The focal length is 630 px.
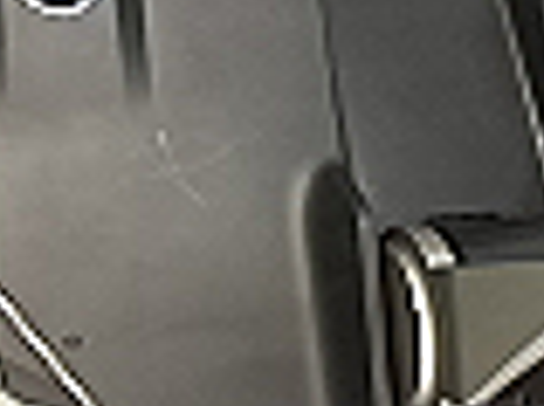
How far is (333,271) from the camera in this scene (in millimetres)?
402

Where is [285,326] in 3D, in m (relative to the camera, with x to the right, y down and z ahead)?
(0.009, 0.079, 0.398)

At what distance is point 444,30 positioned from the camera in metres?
0.527

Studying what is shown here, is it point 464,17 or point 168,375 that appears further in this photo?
point 464,17

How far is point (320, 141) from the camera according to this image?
43.4 centimetres

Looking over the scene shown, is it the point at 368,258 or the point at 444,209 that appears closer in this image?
the point at 368,258

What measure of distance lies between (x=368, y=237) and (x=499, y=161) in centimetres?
18.1

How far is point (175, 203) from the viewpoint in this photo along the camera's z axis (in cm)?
41.5

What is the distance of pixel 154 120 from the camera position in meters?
0.426

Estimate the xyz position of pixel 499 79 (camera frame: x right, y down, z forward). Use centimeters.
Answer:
(19.4, -10.7, 52.0)

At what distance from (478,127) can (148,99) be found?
25.9 centimetres

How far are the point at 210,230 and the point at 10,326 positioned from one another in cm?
13.0

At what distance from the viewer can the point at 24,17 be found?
1.401 feet

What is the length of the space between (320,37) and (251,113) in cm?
7.8

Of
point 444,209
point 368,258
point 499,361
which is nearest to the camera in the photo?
point 499,361

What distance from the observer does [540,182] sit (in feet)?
1.640

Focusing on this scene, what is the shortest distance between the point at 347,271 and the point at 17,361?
21.0 cm

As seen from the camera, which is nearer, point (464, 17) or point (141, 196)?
point (141, 196)

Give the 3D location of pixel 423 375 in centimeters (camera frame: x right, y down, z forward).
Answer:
(8.6, 9.8, 34.3)

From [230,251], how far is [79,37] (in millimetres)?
165

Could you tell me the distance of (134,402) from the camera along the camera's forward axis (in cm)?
38.3

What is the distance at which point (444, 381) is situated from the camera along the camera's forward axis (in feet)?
1.082

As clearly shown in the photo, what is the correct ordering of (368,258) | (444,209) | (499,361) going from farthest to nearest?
(444,209), (368,258), (499,361)
